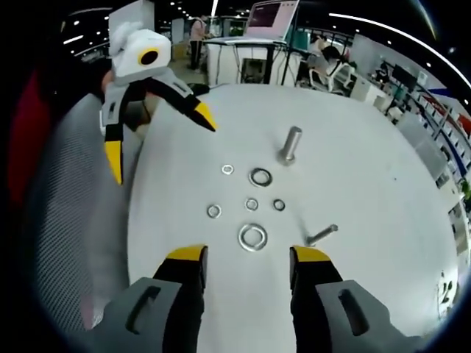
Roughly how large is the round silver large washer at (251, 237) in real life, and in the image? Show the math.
Real size ≈ 3.5 cm
Endpoints: (238, 237), (267, 237)
Apparent size = 267 - 238 = 29 px
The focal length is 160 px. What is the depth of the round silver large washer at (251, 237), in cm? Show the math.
Depth = focal length * real size / apparent size = 160 * 3.5 / 29 = 19.3 cm
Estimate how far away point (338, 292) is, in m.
0.05
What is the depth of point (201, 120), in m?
0.20
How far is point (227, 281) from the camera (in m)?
0.14
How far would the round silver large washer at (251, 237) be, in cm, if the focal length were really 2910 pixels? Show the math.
Depth = focal length * real size / apparent size = 2910 * 3.5 / 29 = 351.2 cm
